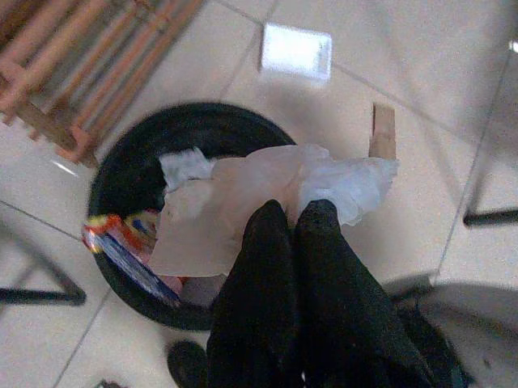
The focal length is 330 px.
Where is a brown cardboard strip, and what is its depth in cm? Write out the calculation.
Position in the image: (382, 130)
Endpoints: (371, 130), (395, 131)
Span in pixels = sqrt((395 - 371)**2 + (131 - 130)**2) = 24 px
Physical span ~ 5.6 cm
Depth = focal length * physical span / span in pixels = 330 * 5.6 / 24 = 77.0 cm
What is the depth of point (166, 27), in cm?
62.5
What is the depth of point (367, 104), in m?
0.738
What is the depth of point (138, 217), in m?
0.411
